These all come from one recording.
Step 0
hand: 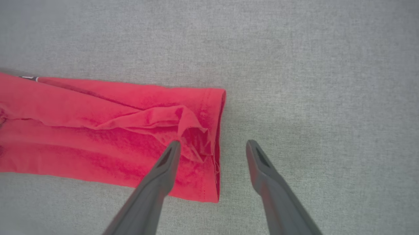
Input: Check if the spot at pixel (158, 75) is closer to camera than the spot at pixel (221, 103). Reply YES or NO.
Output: NO
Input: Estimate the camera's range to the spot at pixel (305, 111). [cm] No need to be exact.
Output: 16 cm
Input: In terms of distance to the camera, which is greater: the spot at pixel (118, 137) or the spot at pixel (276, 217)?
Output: the spot at pixel (118, 137)
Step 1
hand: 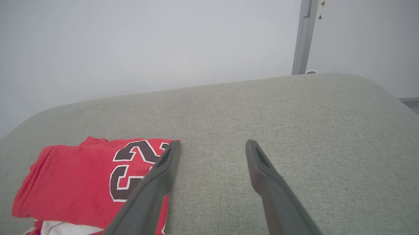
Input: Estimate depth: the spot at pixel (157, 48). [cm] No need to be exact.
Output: 56 cm
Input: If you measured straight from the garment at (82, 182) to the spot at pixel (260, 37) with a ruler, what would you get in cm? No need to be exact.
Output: 58 cm
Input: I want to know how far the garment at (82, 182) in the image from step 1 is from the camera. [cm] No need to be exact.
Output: 21 cm
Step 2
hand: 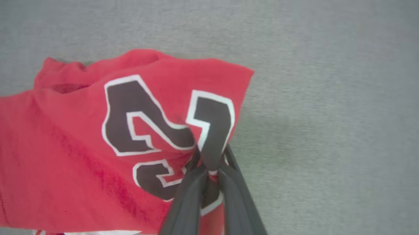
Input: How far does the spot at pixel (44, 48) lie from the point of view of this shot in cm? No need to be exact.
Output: 18 cm
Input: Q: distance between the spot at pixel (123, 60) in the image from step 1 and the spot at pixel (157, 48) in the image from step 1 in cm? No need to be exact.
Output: 15 cm
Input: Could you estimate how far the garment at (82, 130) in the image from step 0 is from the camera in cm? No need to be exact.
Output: 17 cm
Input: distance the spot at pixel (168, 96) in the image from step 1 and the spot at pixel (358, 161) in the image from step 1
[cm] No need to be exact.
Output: 40 cm
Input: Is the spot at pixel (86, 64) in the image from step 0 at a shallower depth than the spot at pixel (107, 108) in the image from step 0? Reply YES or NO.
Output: NO
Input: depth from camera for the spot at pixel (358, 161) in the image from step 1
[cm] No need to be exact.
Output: 21 cm
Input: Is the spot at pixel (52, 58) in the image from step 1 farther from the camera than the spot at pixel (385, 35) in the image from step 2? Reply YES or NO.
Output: YES
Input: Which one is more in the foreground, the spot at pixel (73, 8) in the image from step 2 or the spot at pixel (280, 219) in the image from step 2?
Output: the spot at pixel (280, 219) in the image from step 2
